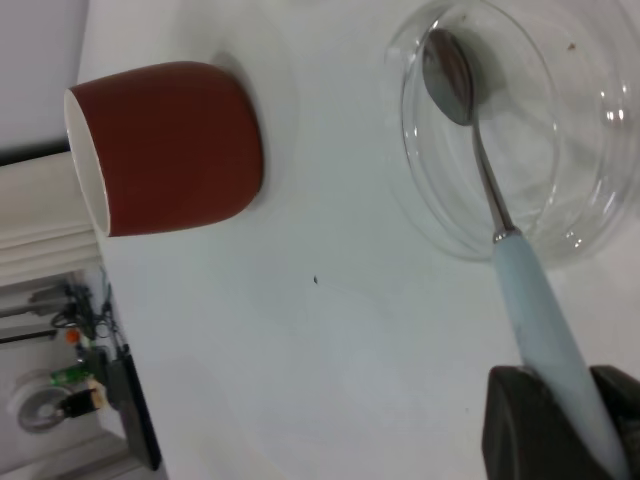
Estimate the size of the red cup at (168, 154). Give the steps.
True size ≈ 8.9 cm
Opposite edges: (149, 66), (184, 228)
Size in pixels = √((184 − 149)² + (228 − 66)²) = 166 px
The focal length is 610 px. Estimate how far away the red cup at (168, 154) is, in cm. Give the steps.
Depth = focal length × true size ÷ size in pixels = 610 × 8.9 ÷ 166 = 32.7 cm
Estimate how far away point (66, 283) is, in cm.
217.3
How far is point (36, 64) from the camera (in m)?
0.699
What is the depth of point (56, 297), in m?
2.140
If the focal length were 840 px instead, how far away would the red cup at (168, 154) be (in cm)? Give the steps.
Depth = focal length × true size ÷ size in pixels = 840 × 8.9 ÷ 166 = 45.0 cm
